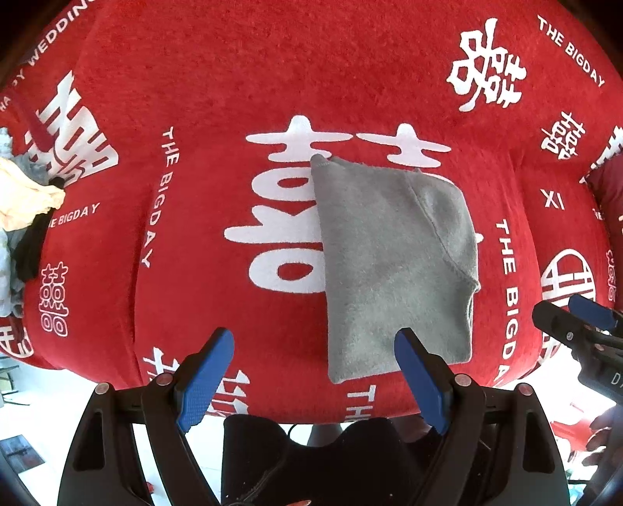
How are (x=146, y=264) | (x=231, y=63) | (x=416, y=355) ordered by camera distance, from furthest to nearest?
(x=146, y=264) → (x=231, y=63) → (x=416, y=355)

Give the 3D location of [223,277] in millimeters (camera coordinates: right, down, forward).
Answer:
(-129, 20, 334)

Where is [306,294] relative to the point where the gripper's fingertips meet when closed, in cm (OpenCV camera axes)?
(-0.7, 0.7, 19.5)

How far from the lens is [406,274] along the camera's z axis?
27.3 centimetres

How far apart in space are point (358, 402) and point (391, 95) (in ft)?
1.643

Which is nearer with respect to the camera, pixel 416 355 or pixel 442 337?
pixel 416 355

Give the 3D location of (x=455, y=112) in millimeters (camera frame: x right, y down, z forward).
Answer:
(278, -293, 338)

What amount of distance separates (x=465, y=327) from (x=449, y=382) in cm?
24.8

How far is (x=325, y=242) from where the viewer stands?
0.293 meters

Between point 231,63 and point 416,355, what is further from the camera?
point 231,63

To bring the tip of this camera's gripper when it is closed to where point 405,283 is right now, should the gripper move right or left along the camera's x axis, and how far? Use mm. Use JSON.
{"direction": "right", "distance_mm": 111}

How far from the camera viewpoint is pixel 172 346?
32.1 cm

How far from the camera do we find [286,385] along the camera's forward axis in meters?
0.312

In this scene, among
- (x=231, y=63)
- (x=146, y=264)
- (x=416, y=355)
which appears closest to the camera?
(x=416, y=355)

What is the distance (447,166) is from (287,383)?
1.525ft

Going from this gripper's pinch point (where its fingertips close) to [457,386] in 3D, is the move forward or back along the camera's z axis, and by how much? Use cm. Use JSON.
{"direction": "back", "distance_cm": 6.0}

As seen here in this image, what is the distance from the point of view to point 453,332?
0.268m

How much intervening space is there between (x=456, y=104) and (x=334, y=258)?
38.3cm

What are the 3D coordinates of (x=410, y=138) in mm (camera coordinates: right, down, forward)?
(191, -243, 397)

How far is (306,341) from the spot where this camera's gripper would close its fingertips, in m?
0.198

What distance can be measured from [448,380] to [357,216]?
0.240 meters

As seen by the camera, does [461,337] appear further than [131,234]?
No

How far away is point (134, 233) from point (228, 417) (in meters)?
0.379

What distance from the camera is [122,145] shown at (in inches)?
14.11

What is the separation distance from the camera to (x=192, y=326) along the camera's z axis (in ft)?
1.062

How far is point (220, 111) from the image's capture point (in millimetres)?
343

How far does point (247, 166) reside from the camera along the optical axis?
38.2 centimetres
